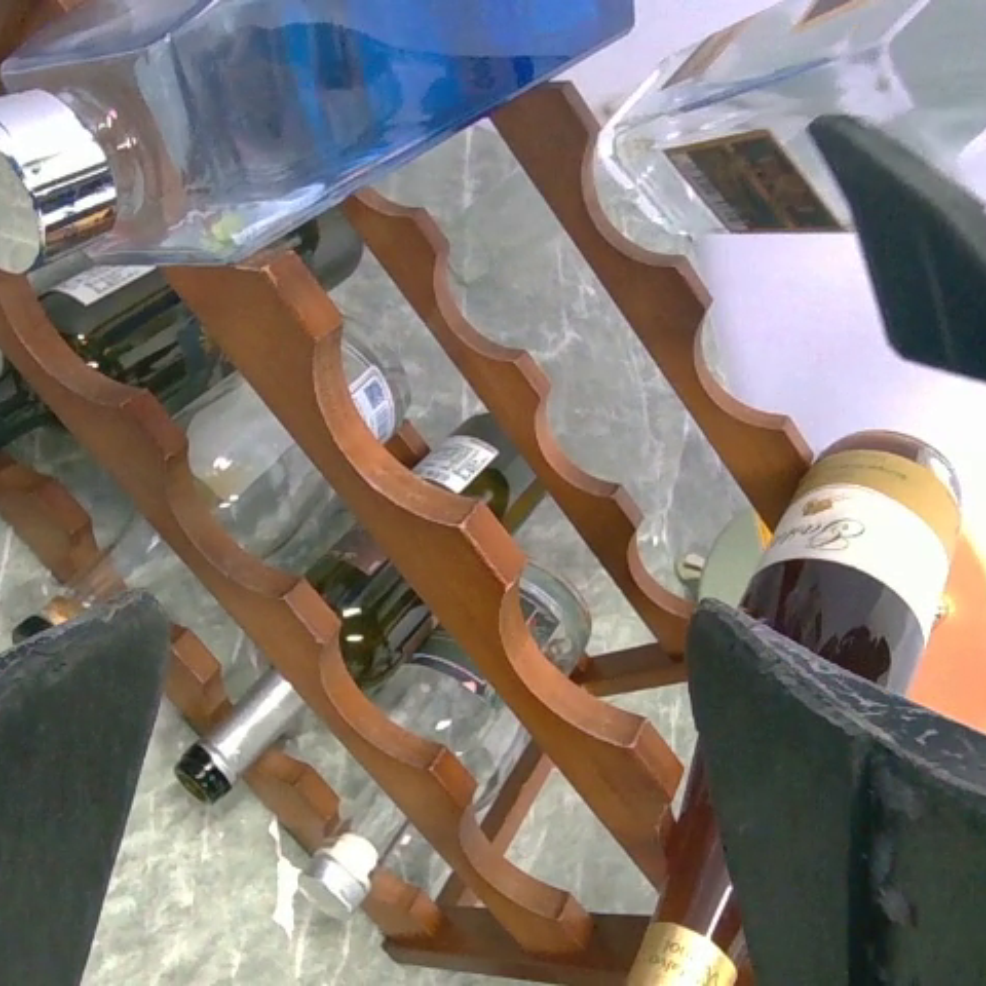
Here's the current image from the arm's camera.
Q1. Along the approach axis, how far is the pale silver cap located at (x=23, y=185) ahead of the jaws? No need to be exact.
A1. About 79 millimetres.

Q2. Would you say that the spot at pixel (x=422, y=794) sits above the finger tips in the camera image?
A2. No.

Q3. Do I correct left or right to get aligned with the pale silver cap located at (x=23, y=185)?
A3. Left.

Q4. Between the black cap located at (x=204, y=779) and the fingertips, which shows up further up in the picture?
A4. The fingertips.

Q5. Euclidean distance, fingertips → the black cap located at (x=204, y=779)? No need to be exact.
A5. About 317 millimetres.

